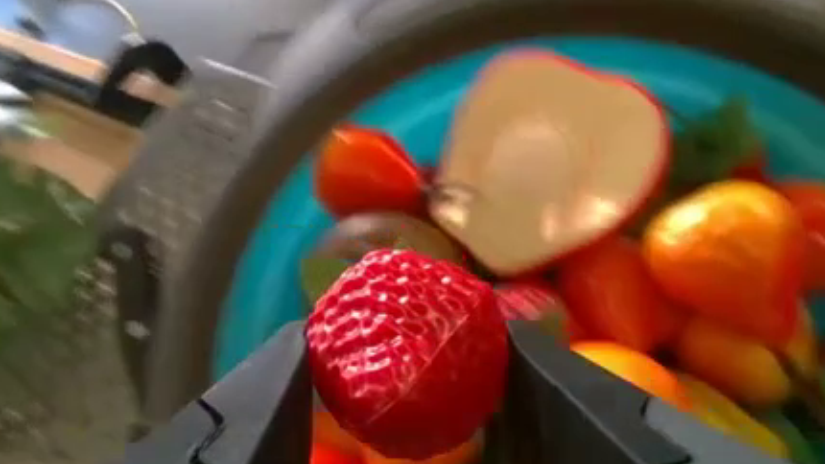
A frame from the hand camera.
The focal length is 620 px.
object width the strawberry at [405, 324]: 3.0 cm
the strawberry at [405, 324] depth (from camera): 8.8 cm
